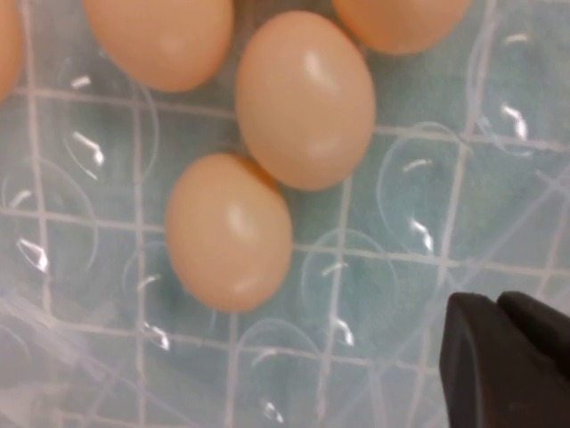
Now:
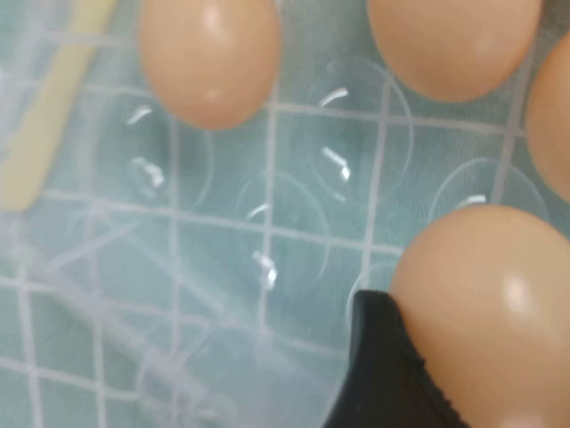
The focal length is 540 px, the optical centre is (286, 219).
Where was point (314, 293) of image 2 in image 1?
[95, 275]
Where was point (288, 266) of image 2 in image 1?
[65, 250]
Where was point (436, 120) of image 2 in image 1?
[183, 106]
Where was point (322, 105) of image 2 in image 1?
[76, 91]
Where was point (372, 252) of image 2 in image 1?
[143, 232]
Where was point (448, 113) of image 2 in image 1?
[192, 100]
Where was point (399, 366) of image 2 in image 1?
on the gripper
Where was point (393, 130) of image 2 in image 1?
[146, 115]
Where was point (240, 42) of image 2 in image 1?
out of view
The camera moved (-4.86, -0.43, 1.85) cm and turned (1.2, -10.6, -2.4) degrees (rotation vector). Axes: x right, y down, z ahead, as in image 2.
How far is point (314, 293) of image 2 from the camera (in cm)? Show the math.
In image 1: (95, 275)
Lens distortion: small
With the camera's turn undone = (95, 275) rotated by (-1.2, 10.6, 2.4) degrees = (199, 278)
Disparity in x = 199 - 314 = -115 px
Pixels from centre = 199 - 286 = -87 px
Depth = (focal length * move right - pixels from centre * move ahead) / disparity = (540 * (-4.86) - (-87) * 1.85) / (-115) = (-2624.4 - (-160.95)) / (-115) = -2463.45 / (-115) = 21.4 cm
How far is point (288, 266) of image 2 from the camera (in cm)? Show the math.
In image 1: (65, 250)
Lens distortion: small
With the camera's turn undone = (65, 250) rotated by (-1.2, 10.6, 2.4) degrees = (173, 253)
Disparity in x = 173 - 288 = -115 px
Pixels from centre = 173 - 286 = -113 px
Depth = (focal length * move right - pixels from centre * move ahead) / disparity = (540 * (-4.86) - (-113) * 1.85) / (-115) = (-2624.4 - (-209.05)) / (-115) = -2415.35 / (-115) = 21.0 cm
